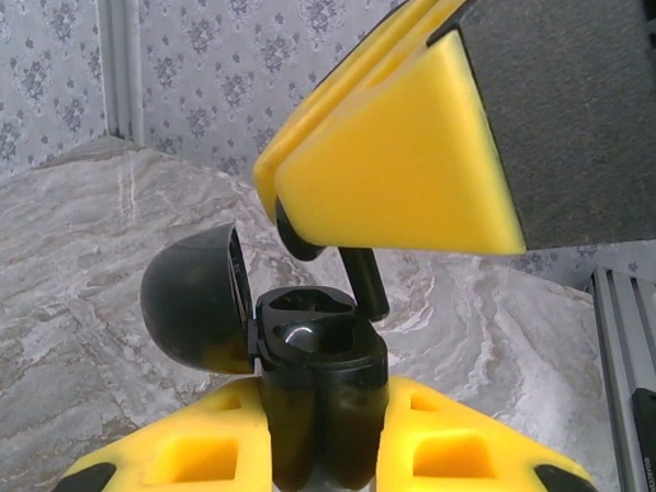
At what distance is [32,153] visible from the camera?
2.154ft

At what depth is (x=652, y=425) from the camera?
430 mm

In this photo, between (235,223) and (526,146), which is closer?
(526,146)

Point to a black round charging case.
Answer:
(315, 354)

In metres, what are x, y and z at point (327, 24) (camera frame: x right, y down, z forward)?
(-0.001, -0.287, 0.635)

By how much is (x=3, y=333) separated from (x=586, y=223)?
0.465m

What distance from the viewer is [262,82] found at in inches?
27.68

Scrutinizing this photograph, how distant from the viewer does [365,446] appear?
3.16 inches

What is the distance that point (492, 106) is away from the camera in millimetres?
66

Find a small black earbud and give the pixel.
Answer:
[362,282]

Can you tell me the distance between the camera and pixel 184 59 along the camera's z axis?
2.376ft

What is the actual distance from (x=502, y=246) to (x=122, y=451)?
6.1 cm

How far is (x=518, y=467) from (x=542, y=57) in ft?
0.176

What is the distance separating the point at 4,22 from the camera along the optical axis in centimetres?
55.5

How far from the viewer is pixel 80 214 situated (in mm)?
568

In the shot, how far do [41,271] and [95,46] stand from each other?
1.298 feet

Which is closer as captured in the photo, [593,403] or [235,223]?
[593,403]

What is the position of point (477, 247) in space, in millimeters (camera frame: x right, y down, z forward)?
(22, 0, 74)

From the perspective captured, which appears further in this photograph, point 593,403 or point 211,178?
point 211,178
